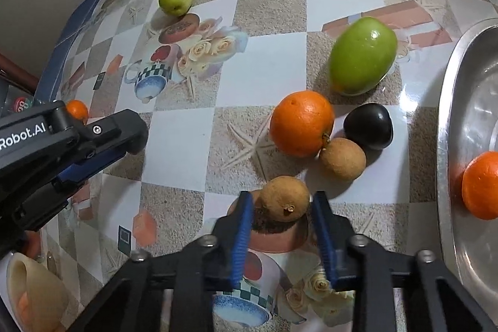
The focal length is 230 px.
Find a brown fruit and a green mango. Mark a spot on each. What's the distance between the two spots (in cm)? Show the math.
Brown fruit: at (342, 156), depth ~ 11.3 cm
Green mango: at (363, 55), depth ~ 11.4 cm
Difference across the image ~ 5.7 cm
Depth difference = 11.4 - 11.3 = 0.1 cm
Distance = sqrt(difference across the image**2 + depth difference**2) = sqrt(5.7**2 + 0.1**2) = 5.7 cm
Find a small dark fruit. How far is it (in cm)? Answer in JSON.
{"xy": [367, 126], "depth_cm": 11.3}
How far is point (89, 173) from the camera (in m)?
0.11
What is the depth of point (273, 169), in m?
0.14
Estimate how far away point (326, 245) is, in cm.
8.0
